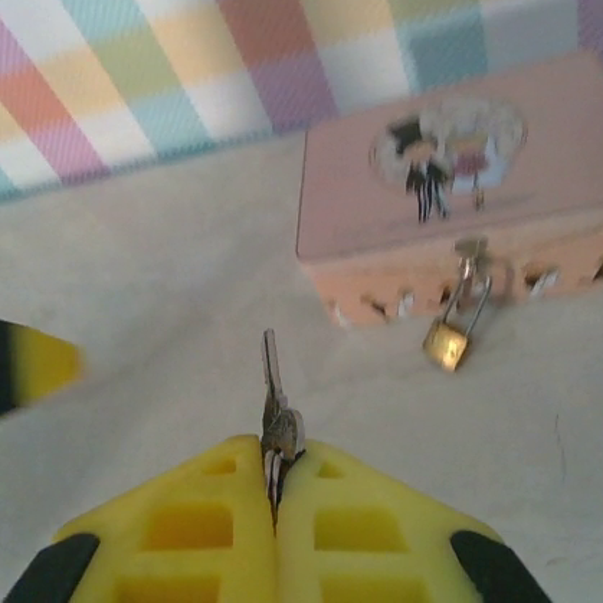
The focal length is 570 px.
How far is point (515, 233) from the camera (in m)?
0.365
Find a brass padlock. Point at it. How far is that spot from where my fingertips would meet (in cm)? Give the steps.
Where the fingertips would meet: at (272, 473), depth ≈ 9.3 cm
Brass padlock: at (448, 340), depth ≈ 39.7 cm
Ahead = object depth − fingertip depth = 39.7 − 9.3 = 30.4 cm
Right of the fingertips ≈ 12.8 cm
Down from the fingertips ≈ 2.2 cm
Total distance = √(ahead² + right² + down²) = √(30.4² + 12.8² + 2.2²) = 33.1 cm
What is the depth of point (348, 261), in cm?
40.1
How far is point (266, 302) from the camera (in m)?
0.517
